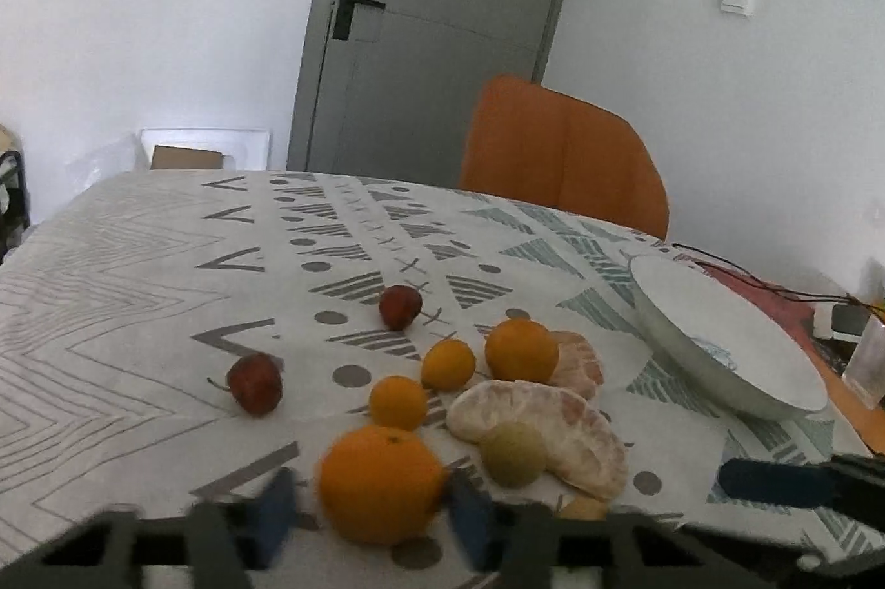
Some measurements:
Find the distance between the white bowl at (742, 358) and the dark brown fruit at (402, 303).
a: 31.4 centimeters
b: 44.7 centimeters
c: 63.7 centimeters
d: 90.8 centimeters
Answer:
a
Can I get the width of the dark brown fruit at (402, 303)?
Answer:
2.2 centimeters
